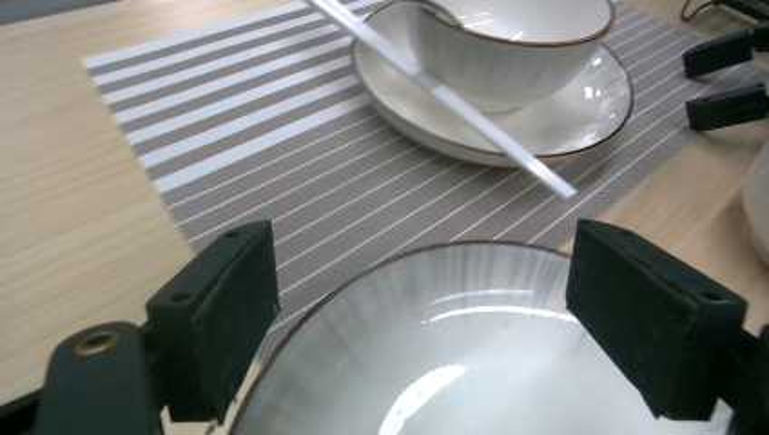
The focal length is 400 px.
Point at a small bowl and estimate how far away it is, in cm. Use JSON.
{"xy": [505, 58], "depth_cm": 19.4}
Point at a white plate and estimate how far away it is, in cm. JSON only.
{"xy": [445, 348], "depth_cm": 16.2}
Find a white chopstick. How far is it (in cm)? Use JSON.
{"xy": [414, 69], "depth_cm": 23.3}
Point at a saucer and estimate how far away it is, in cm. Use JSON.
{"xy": [559, 125], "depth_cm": 25.6}
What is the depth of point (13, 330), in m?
0.165
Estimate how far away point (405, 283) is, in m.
0.155
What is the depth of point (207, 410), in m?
0.065
